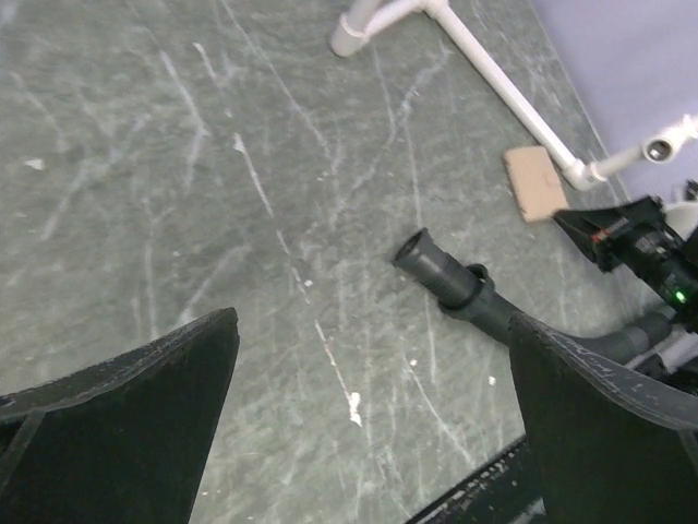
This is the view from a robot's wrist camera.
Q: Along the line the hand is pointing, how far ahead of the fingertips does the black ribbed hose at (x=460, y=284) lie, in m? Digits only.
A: 0.226
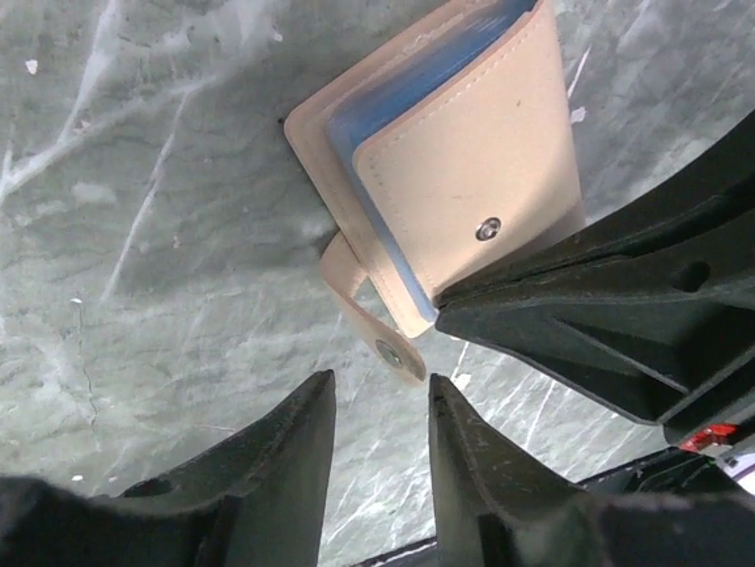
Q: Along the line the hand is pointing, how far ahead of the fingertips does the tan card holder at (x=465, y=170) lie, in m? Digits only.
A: 0.048
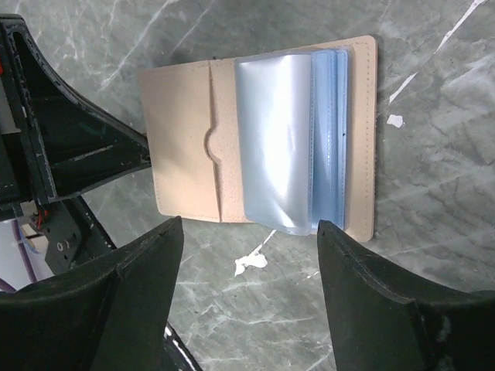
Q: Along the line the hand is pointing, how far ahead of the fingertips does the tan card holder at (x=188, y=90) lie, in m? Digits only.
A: 0.103
